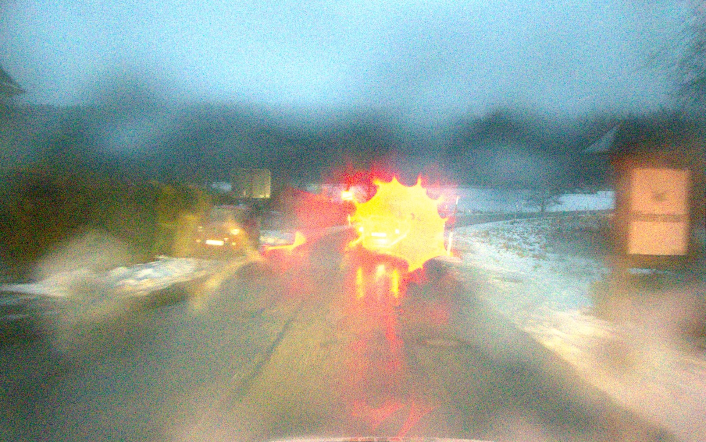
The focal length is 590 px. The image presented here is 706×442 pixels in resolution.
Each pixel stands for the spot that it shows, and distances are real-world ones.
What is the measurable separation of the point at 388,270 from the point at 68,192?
37.9 feet

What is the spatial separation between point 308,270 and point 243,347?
9.06m

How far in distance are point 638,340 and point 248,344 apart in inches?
188

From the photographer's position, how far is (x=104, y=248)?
1346 centimetres

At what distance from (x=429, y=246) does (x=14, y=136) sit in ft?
55.6

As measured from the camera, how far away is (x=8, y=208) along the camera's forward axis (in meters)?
9.64

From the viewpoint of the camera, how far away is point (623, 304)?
8367 mm

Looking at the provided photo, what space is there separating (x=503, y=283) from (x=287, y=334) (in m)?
8.33

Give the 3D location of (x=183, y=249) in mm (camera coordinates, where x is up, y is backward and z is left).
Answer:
(-1006, -19237, 5680)

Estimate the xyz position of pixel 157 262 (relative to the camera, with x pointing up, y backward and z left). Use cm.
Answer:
(-114, -1581, 535)

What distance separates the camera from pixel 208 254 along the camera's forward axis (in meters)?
18.9

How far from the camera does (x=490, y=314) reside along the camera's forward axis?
9.91 metres

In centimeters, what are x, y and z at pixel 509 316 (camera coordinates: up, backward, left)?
(-154, -970, -246)

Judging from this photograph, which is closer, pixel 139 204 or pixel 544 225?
pixel 139 204

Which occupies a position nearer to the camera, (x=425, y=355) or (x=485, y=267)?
(x=425, y=355)

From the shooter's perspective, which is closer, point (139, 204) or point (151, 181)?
point (139, 204)

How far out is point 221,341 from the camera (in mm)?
6965

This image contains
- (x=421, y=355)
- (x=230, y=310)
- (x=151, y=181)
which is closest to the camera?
(x=421, y=355)

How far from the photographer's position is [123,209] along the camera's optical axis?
14.1 meters

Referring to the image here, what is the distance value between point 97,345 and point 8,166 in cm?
464

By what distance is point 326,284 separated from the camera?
12538mm

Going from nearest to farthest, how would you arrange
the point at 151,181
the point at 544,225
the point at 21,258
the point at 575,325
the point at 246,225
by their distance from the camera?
the point at 575,325 → the point at 21,258 → the point at 151,181 → the point at 246,225 → the point at 544,225

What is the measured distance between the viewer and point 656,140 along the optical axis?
328 inches
